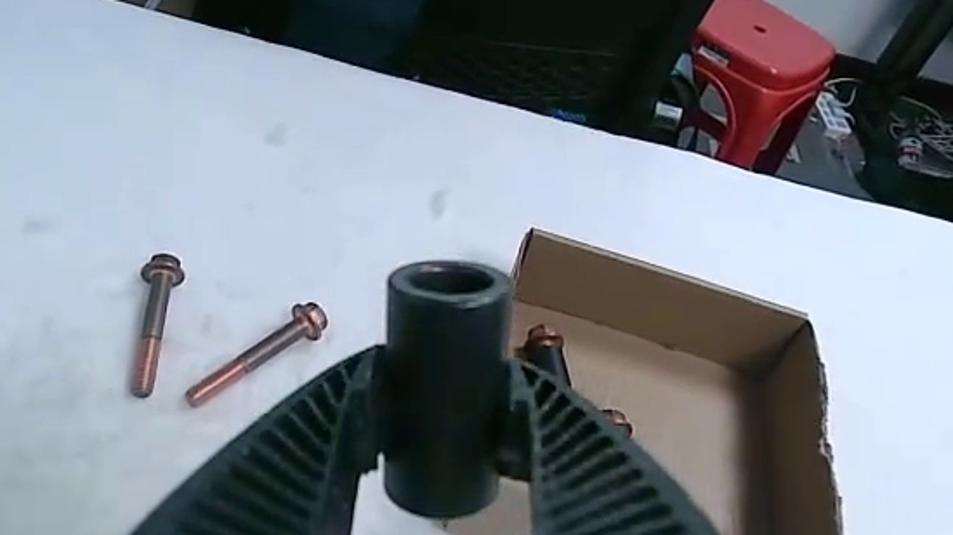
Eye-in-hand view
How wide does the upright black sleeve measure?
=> 20 mm
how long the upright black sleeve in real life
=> 44 mm
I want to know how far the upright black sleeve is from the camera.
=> 122 mm
